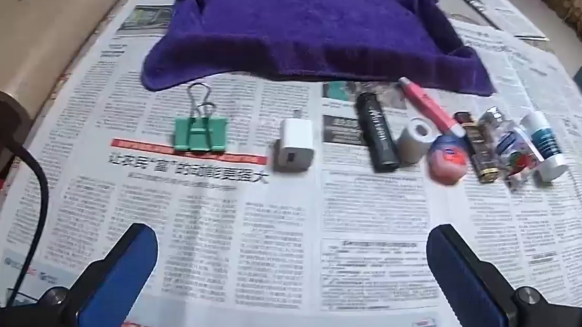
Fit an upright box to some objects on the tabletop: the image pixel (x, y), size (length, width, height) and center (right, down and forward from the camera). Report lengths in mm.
- white power adapter: [295, 152], [32, 26, 25], [3, -15, 248] mm
- green binder clip: [200, 132], [69, 40, 19], [-74, -40, 258] mm
- white tape roll: [414, 142], [28, 26, 28], [106, -16, 260] mm

